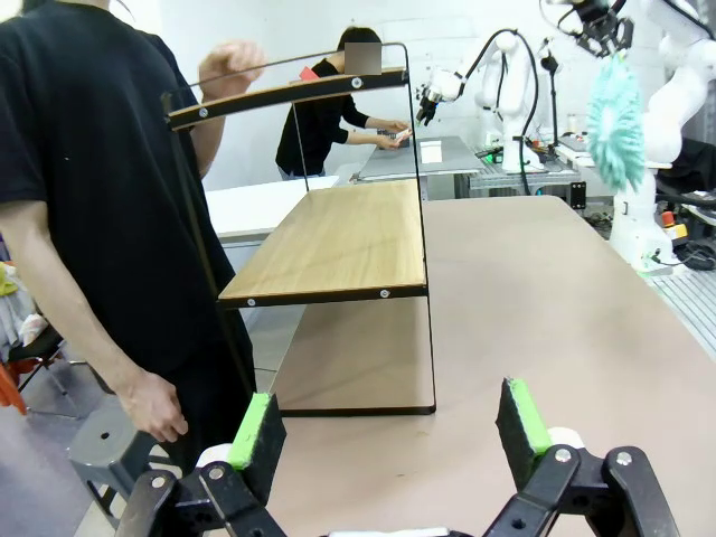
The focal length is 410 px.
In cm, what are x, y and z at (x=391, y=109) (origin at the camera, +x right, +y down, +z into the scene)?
(27.7, -144.6, 333.4)

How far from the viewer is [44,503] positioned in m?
1.10

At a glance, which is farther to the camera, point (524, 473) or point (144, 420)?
point (144, 420)

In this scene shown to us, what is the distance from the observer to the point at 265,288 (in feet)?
1.26

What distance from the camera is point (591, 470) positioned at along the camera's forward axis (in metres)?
0.08

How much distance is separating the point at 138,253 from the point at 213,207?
0.99 m

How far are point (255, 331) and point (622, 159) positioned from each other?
2087 mm

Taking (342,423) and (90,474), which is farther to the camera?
(90,474)

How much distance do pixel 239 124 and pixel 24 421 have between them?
2313 mm

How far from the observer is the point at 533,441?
9.8 centimetres

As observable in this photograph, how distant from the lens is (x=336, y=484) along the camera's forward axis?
1.148ft

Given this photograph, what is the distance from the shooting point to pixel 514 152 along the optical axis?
1.91 metres

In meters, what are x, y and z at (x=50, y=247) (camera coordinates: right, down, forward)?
(-0.391, -0.034, 0.409)

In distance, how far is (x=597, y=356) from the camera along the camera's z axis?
451 mm

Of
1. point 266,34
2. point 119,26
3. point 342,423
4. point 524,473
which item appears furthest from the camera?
point 266,34

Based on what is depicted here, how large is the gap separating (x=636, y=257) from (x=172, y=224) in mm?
1022

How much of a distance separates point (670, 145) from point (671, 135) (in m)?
0.02

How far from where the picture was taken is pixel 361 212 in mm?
559

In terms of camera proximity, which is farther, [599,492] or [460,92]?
[460,92]

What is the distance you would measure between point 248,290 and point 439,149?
6.088 ft

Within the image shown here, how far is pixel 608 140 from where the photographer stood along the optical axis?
0.38 meters

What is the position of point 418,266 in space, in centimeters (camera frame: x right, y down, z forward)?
(5.6, -0.8, 37.8)

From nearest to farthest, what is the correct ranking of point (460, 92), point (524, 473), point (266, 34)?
1. point (524, 473)
2. point (460, 92)
3. point (266, 34)
